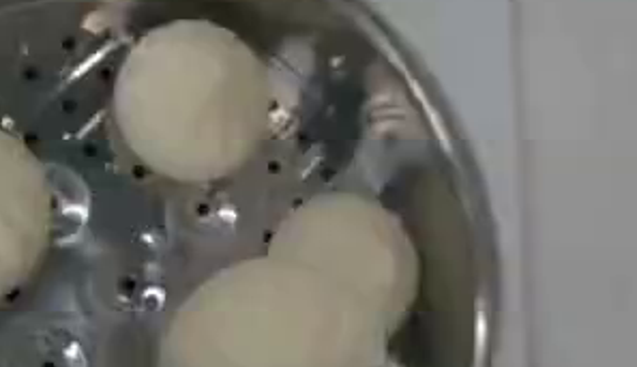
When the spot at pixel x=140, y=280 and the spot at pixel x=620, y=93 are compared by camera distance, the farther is the spot at pixel x=620, y=93.
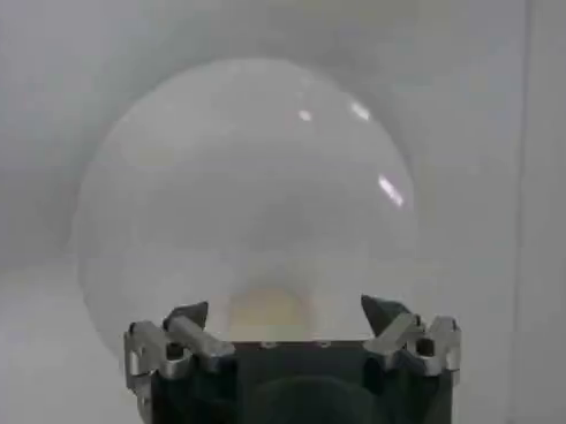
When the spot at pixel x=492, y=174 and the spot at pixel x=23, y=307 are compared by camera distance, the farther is the spot at pixel x=492, y=174.
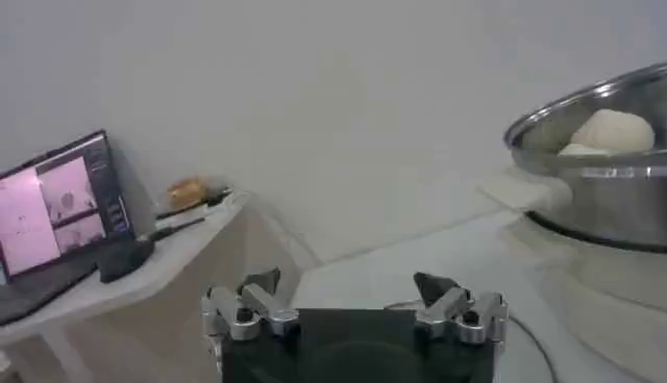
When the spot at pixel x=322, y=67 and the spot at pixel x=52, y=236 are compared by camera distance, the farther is the spot at pixel x=52, y=236.
